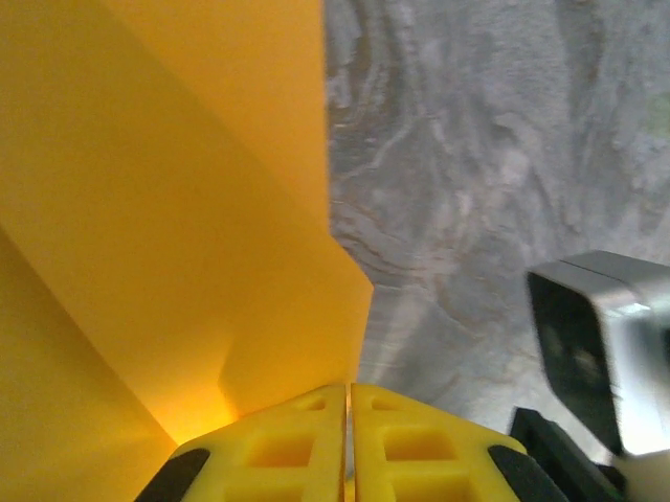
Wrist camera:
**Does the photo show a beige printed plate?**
No.

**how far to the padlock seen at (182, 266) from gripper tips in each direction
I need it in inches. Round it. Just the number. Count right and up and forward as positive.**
Not in view.

**Compute the left/right, up/down and forward/back components of the move to the orange paper seen at (158, 209), in the hand frame. I need it in inches. Round it. Just the number. Count right and up and forward as positive.**
-1, +2, +0

